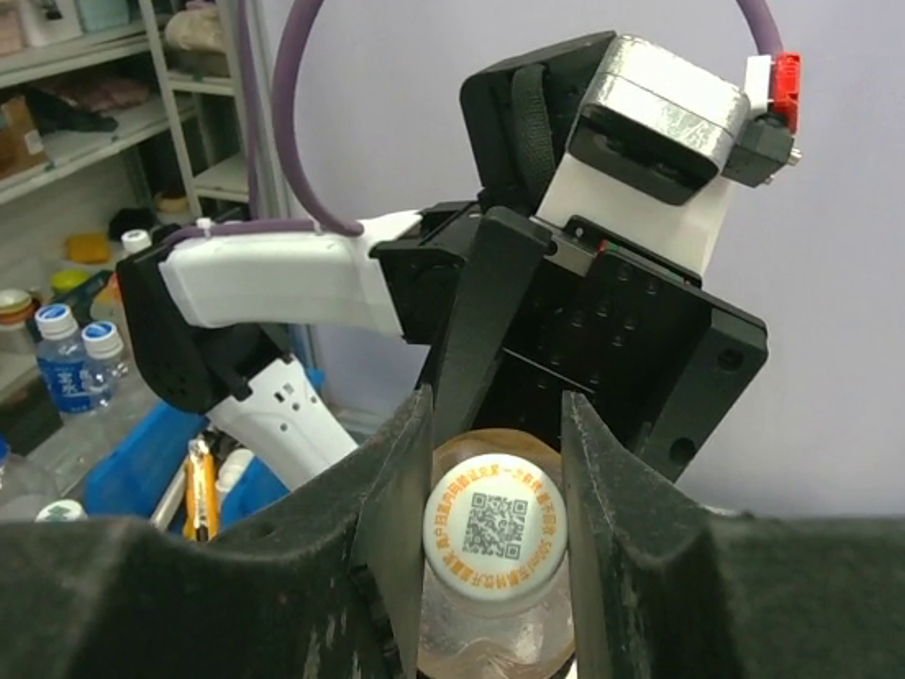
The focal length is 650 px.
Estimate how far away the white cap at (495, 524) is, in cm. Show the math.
Real span: about 3.0 cm
Opposite edges: (495, 455), (495, 614)
Span in pixels = 614 - 455 = 159 px
Depth = focal length * real span / span in pixels = 650 * 3.0 / 159 = 12.3 cm
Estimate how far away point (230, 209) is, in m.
2.448
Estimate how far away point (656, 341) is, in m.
0.210
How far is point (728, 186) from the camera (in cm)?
20.0
